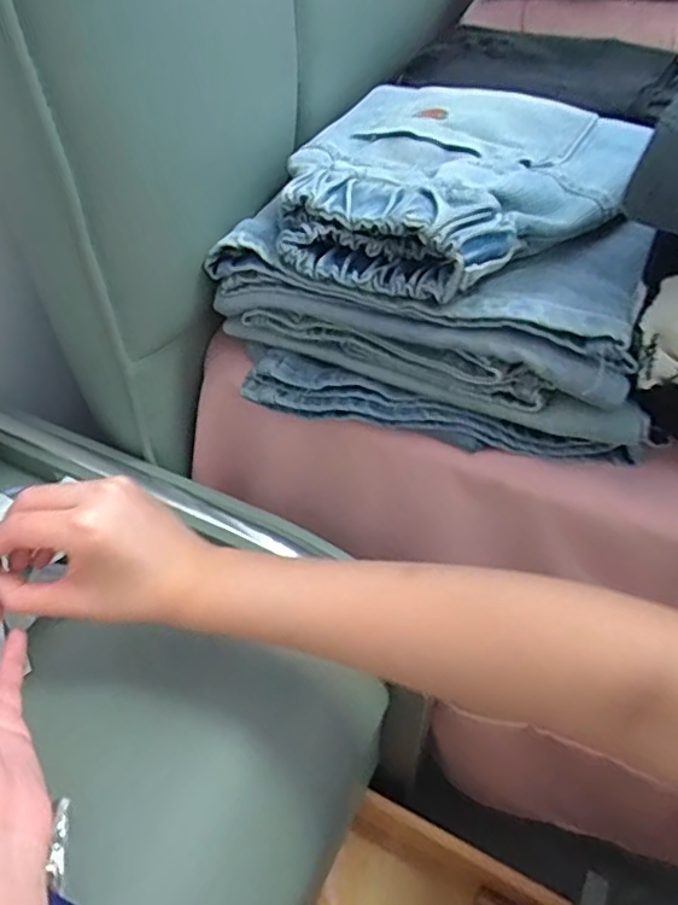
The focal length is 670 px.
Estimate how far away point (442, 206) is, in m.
0.39
